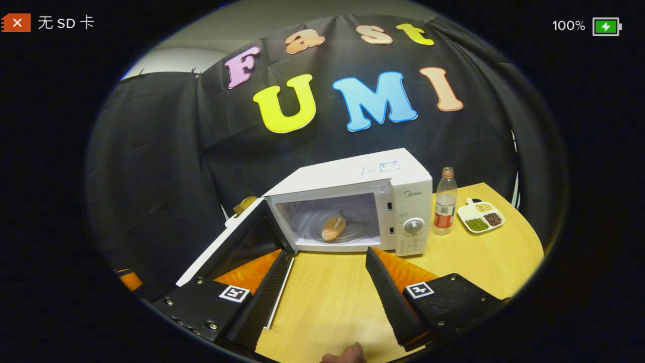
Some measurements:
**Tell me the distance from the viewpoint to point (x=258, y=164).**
I'd estimate 81.8 cm.

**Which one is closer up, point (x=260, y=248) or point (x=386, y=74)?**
That's point (x=260, y=248).

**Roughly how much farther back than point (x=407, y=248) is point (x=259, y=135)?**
Around 43.4 cm, I think.

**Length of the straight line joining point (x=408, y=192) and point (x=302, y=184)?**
Roughly 24.8 cm.

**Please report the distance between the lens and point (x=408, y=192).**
Roughly 26.5 cm from the viewpoint.

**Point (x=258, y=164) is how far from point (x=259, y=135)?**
Roughly 17.8 cm in a straight line.

